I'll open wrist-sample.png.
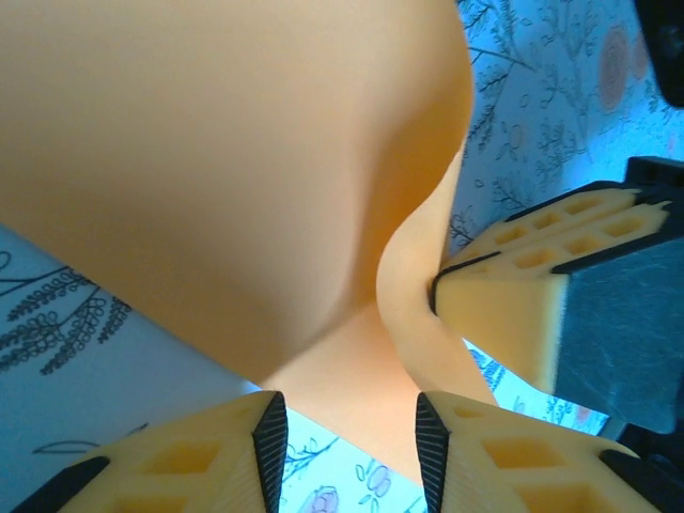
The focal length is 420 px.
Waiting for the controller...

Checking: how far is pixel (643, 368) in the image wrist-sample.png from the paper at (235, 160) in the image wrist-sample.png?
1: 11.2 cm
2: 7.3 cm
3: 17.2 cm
1
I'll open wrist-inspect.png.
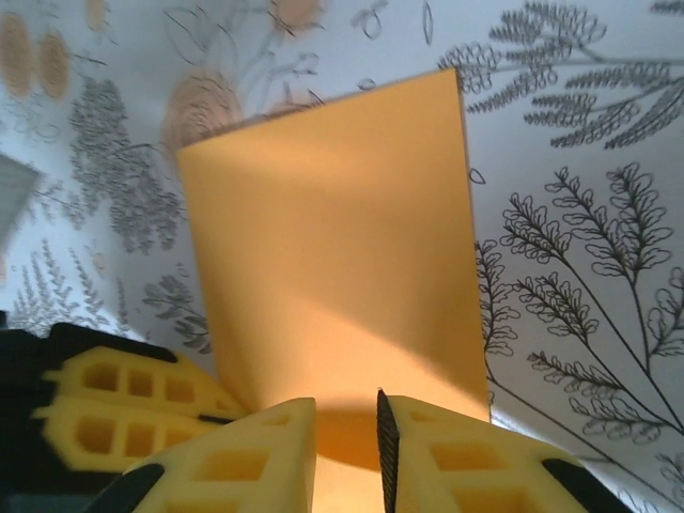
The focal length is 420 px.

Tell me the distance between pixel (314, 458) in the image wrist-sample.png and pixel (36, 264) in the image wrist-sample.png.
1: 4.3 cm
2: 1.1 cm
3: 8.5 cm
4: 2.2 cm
3
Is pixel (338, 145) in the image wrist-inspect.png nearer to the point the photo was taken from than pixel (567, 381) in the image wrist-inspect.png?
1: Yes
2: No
2
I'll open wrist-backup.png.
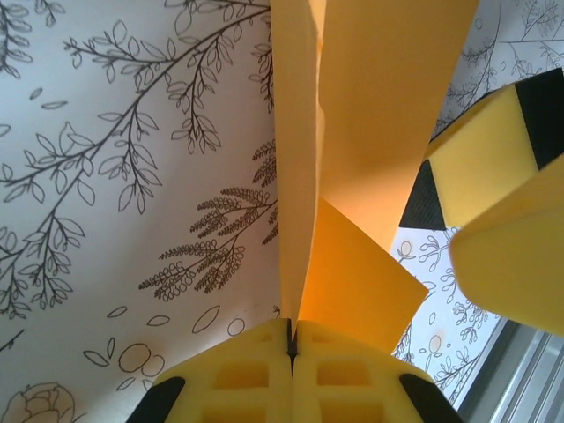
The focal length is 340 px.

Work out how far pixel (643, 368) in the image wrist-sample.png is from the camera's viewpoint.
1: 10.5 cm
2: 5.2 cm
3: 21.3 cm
1
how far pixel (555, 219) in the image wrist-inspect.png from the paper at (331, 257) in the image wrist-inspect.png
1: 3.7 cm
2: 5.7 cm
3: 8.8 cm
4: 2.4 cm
2
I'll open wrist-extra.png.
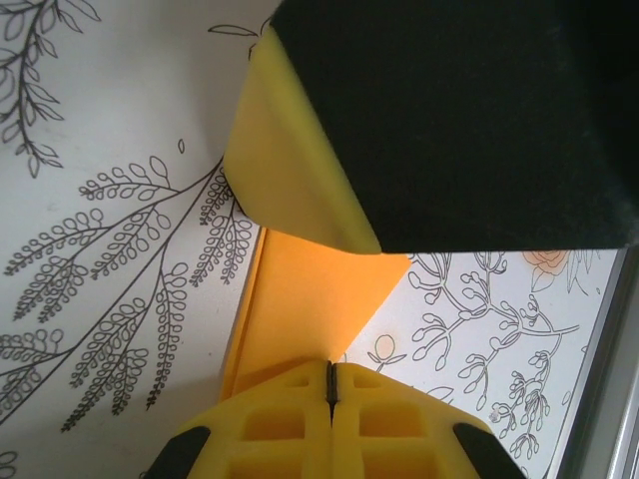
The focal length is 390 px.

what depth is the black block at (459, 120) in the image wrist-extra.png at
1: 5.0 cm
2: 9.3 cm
1
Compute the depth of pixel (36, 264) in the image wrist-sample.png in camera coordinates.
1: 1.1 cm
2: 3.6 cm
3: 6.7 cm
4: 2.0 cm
3
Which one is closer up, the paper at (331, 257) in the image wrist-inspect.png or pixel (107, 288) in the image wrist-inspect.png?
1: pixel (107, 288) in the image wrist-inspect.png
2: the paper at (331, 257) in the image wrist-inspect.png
2
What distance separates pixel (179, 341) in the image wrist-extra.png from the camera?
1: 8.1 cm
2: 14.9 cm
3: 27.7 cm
1
